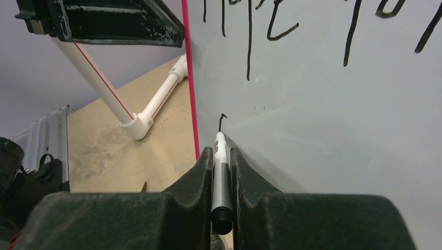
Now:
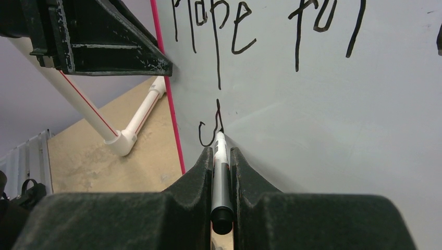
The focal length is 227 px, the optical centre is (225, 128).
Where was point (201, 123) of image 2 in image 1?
[223, 115]
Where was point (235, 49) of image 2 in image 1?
[272, 34]
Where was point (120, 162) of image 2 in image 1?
[134, 145]
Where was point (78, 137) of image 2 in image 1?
[96, 116]
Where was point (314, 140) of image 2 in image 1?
[354, 149]
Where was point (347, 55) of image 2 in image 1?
[417, 50]
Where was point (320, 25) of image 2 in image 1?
[385, 10]
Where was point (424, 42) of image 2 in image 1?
out of view
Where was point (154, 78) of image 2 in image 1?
[175, 60]
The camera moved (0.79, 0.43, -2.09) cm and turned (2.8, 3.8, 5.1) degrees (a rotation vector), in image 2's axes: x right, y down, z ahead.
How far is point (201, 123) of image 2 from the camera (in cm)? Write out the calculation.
Same point in image 1: (223, 115)
Lens distortion: small
Without the rotation = (223, 115) rotated by (-2.8, -3.8, -5.1) degrees = (207, 127)
Disparity in x = 207 - 201 = 6 px, too small to triangulate
Estimated depth ~ 23.4 cm
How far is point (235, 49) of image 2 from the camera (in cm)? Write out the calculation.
Same point in image 1: (272, 34)
Lens distortion: small
Without the rotation = (272, 34) rotated by (-2.8, -3.8, -5.1) degrees = (248, 45)
Disparity in x = 248 - 235 = 13 px
Pixels from centre = 248 - 225 = 23 px
Depth = (focal length * move right - pixels from centre * move ahead) / disparity = (227 * 0.79 - 23 * (-2.09)) / 13 = (179.33 - (-48.07)) / 13 = 227.4 / 13 = 17.5 cm
